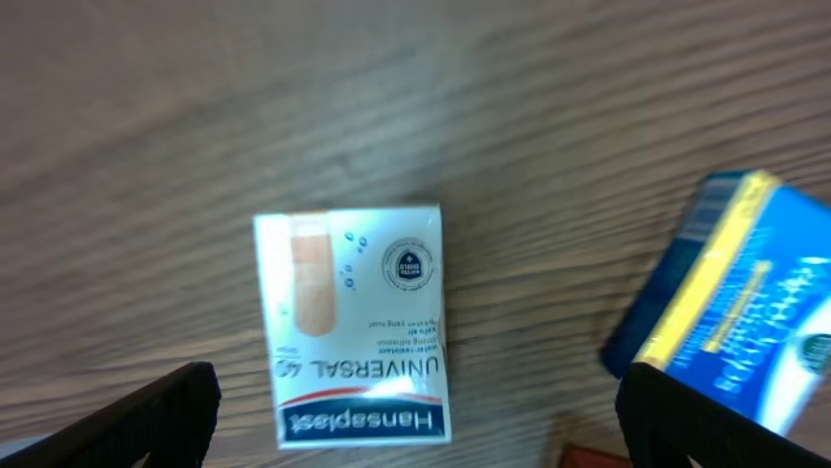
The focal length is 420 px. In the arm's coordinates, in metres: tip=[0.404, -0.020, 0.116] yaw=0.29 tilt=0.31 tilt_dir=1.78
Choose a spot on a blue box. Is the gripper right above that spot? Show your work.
Blue box: pixel (725, 324)
Going straight down, the gripper lands at: (407, 292)
Error right in the picture ~ 0.144 m
Error up in the picture ~ -0.016 m
Picture right, in the arm's axes = (cos(yaw), sin(yaw)) = (cos(0.29), sin(0.29)) = (0.958, 0.286)
Picture up, in the arm's axes = (-sin(yaw), cos(yaw)) = (-0.286, 0.958)
Move = error right * picture right + error up * picture up = 0.144 * (0.958, 0.286) + (-0.016) * (-0.286, 0.958) = (0.143, 0.026) m
Goal = tip + move = (0.404, -0.020) + (0.143, 0.026) = (0.547, 0.006) m
Length of the move = sqrt(0.143**2 + 0.026**2) = 0.145 m
Lined up (within 0.02 m)? 0.145 >= 0.02, so no
